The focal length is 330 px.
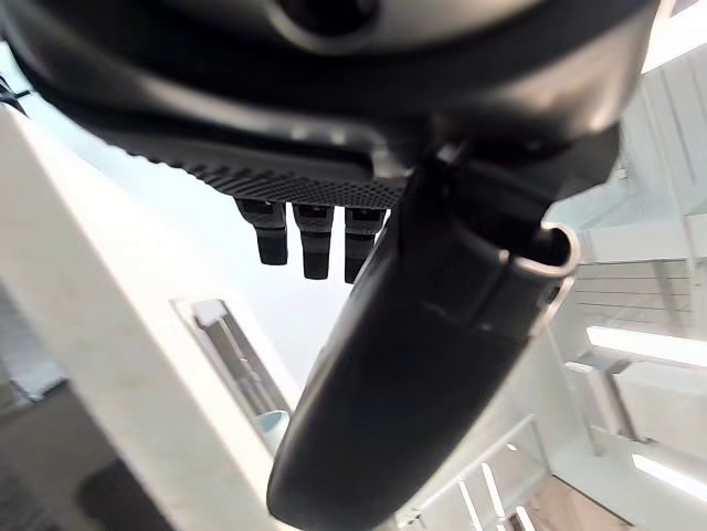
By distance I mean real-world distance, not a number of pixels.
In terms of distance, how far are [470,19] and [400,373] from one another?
0.188 feet

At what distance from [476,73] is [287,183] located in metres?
0.04

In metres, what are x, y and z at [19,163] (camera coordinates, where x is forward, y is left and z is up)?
(0.230, 0.245, 0.081)

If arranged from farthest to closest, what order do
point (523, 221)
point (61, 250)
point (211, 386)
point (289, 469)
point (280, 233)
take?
point (211, 386), point (61, 250), point (280, 233), point (289, 469), point (523, 221)

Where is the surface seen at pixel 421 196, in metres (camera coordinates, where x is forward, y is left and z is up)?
(0.060, -0.009, 0.015)

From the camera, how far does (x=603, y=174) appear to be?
2.24 inches

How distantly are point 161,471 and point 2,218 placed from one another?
21.1 centimetres

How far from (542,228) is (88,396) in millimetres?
307

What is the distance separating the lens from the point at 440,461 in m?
0.08

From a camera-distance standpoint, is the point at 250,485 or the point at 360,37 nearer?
the point at 360,37

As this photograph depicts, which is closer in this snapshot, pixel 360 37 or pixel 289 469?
pixel 360 37

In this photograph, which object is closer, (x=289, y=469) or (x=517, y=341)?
(x=517, y=341)

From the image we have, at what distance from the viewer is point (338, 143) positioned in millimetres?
51

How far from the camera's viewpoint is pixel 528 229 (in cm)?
6.1

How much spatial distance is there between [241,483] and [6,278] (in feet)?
0.74

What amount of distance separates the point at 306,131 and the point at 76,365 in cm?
28.7

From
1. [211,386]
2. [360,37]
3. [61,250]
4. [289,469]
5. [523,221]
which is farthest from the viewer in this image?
[211,386]

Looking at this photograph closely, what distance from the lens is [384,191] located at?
0.256 ft

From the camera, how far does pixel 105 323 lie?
0.24m

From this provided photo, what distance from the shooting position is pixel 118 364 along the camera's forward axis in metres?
0.25

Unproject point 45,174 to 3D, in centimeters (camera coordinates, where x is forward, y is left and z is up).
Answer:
(23.7, 23.1, 7.5)

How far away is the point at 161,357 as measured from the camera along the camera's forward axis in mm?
255

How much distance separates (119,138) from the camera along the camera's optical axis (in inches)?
2.08
